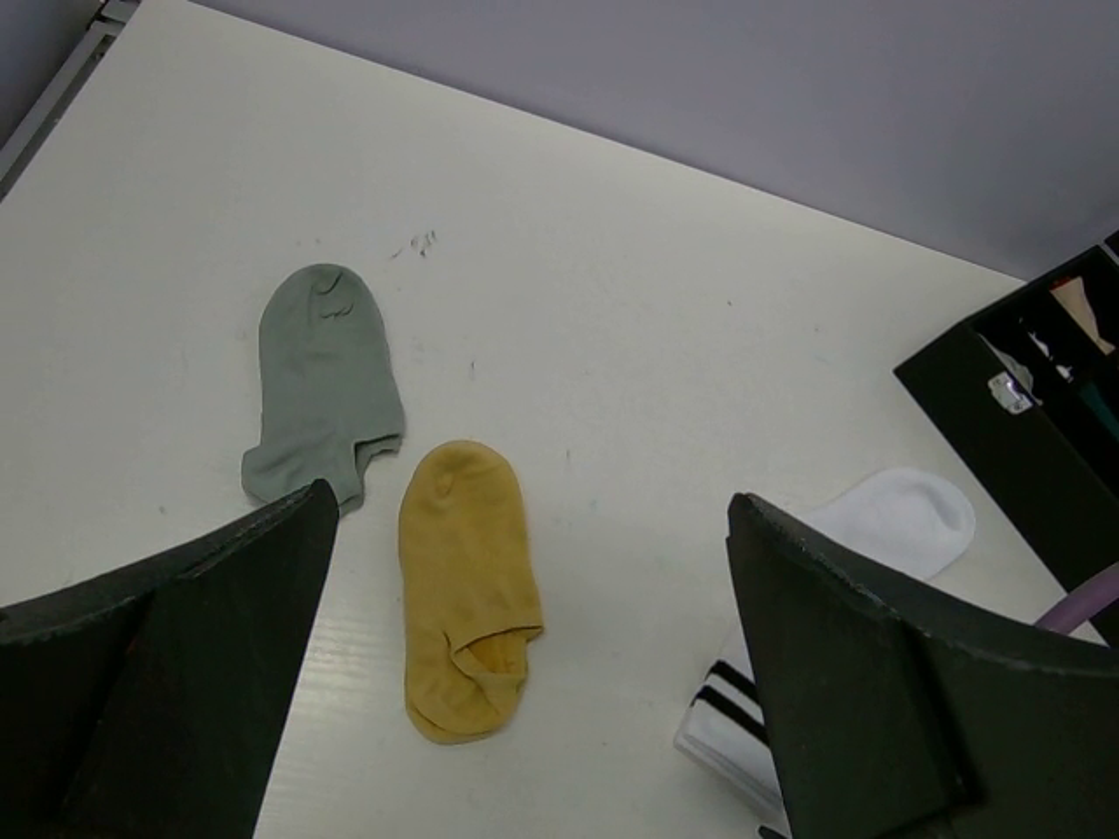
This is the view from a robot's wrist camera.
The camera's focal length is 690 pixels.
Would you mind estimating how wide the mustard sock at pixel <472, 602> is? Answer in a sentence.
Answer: That'd be about 7.3 centimetres.
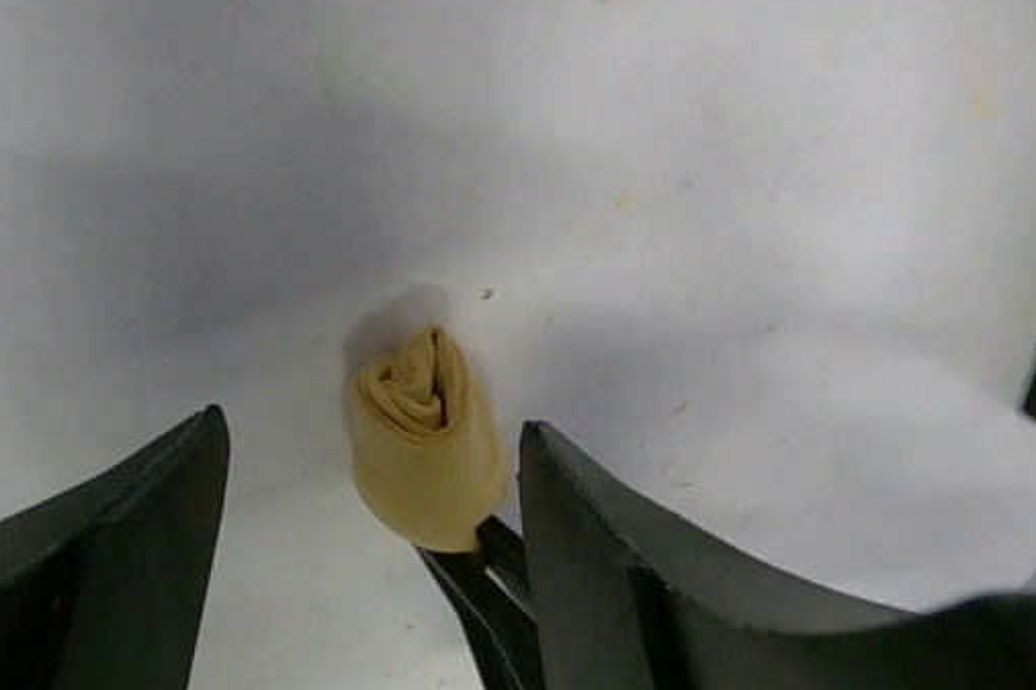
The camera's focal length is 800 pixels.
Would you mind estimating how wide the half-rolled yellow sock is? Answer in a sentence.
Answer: That'd be about 3.9 centimetres.
